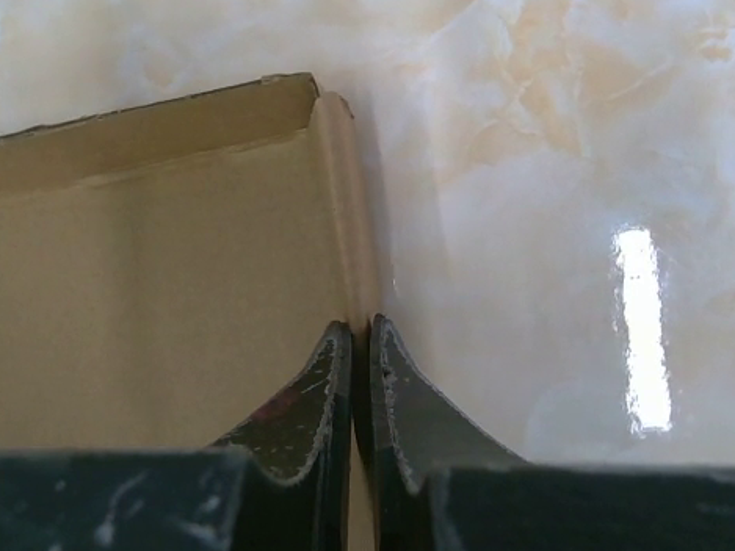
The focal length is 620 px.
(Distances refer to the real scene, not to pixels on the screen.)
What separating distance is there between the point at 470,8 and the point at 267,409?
0.124 meters

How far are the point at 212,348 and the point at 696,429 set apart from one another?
0.430 feet

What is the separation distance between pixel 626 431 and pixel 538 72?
0.097 metres

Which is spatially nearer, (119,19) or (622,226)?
(622,226)

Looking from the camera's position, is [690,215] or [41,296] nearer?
[690,215]

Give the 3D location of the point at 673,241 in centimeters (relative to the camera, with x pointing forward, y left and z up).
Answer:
(15.7, -7.9, 0.9)

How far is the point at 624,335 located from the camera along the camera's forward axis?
0.521ft

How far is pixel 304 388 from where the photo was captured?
0.101 metres

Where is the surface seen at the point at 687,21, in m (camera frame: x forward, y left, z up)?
(0.155, -0.084, 0.067)

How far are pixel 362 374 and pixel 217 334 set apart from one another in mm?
78

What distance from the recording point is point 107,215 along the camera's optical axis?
17.9cm

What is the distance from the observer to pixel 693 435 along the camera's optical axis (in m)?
0.157

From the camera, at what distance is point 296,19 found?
0.171m

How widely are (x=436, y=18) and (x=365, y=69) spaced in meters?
0.024

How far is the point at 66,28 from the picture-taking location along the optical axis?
18.1cm

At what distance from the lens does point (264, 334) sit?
172 millimetres

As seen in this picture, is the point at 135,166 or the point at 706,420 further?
the point at 135,166

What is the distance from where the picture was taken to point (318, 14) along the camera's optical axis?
0.170 meters

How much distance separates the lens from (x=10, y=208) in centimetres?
18.4

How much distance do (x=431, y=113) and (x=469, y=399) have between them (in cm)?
7.8

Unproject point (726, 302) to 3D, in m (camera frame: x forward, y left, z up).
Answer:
(0.155, -0.092, -0.007)
